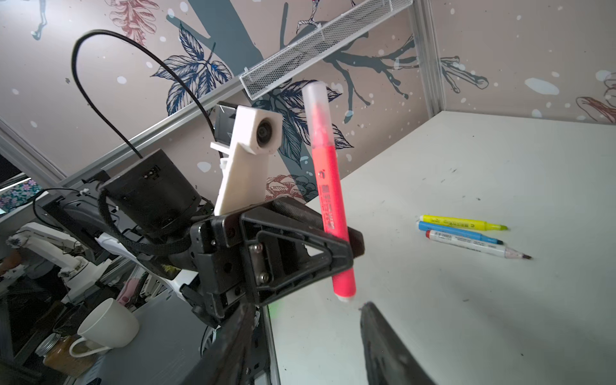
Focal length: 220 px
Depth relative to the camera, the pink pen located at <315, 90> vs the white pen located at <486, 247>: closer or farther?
closer

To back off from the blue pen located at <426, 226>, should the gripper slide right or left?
left

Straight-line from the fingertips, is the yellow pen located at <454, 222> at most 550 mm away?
Yes.

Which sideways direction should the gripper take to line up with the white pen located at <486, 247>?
right

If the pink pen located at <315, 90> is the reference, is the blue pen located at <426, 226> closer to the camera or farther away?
farther

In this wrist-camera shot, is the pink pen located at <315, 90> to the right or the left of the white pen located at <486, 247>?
left

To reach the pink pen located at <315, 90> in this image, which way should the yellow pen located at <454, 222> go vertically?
up

